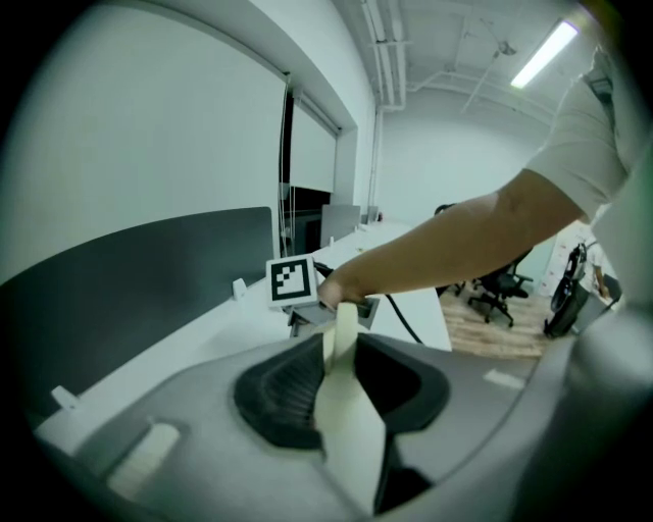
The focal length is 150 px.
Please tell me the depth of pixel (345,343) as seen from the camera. 3.7 inches
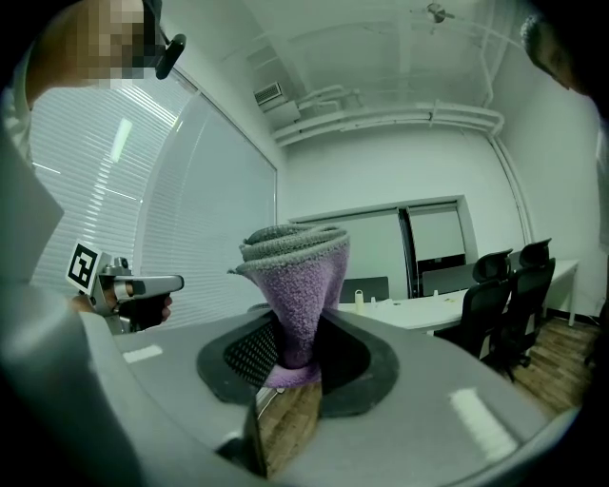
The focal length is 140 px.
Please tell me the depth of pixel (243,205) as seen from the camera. 45.0 inches
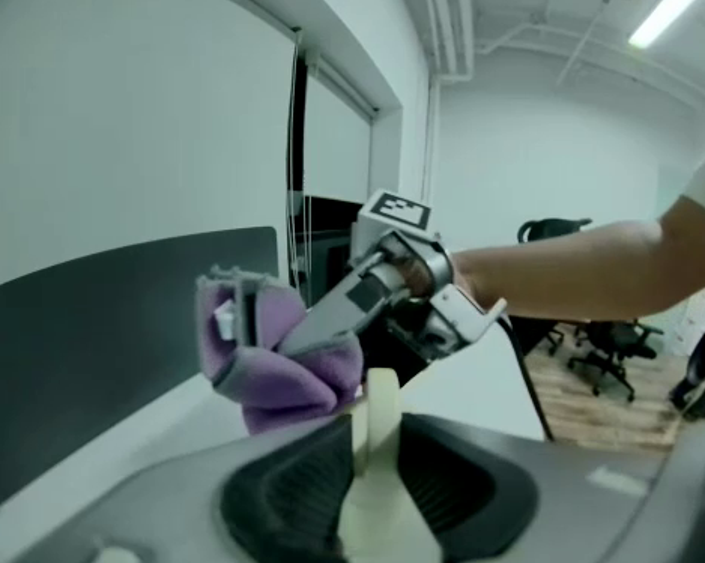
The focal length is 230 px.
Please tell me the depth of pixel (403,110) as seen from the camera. 50.8 inches
